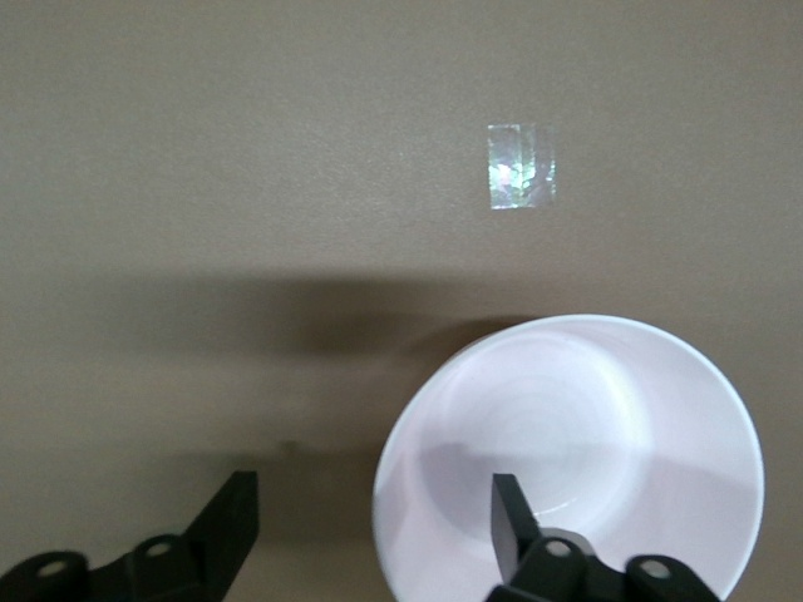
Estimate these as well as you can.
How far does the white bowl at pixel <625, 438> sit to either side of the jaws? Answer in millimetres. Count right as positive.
94

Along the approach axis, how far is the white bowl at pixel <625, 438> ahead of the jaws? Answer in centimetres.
2.2

